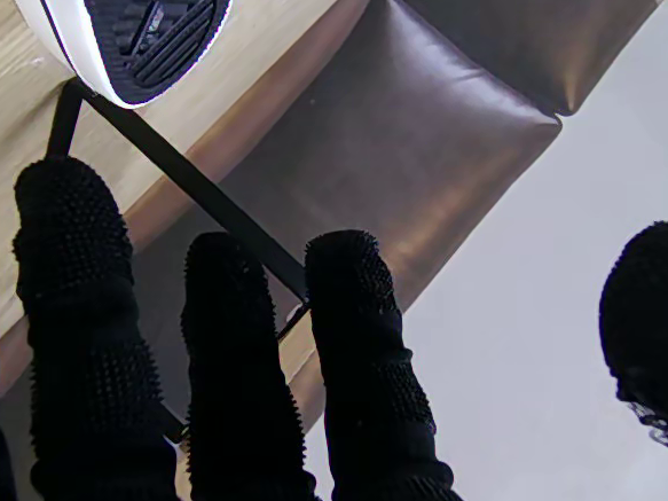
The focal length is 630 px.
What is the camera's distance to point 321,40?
20.96 inches

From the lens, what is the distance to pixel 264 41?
460 millimetres

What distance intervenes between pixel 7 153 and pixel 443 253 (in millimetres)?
349

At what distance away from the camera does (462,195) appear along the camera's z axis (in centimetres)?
53.7

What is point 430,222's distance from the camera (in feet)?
1.737

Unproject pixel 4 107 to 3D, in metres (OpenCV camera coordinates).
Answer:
(-0.140, -0.061, 0.248)

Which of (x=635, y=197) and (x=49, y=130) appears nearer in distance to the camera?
(x=49, y=130)

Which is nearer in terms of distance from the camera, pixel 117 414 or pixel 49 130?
pixel 117 414

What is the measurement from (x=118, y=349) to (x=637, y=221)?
1.781 feet

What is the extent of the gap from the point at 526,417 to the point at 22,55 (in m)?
0.440

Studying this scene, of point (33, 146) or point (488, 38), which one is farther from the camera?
point (488, 38)

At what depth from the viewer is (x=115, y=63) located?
176 millimetres

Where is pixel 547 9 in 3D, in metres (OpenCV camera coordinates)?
(0.179, -0.208, 0.578)

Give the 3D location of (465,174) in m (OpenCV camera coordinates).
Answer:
(0.105, -0.062, 0.541)

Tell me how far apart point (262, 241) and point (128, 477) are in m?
0.187

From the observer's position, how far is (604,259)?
54.8 cm

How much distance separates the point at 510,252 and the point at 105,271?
477 mm

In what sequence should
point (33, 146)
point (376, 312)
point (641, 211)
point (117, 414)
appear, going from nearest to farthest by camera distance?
point (117, 414) → point (376, 312) → point (33, 146) → point (641, 211)

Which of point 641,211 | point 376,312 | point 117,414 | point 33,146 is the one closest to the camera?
point 117,414

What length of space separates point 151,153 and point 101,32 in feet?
0.366

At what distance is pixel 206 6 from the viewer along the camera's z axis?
0.203 metres

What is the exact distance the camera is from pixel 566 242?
0.544m

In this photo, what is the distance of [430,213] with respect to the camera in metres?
0.531
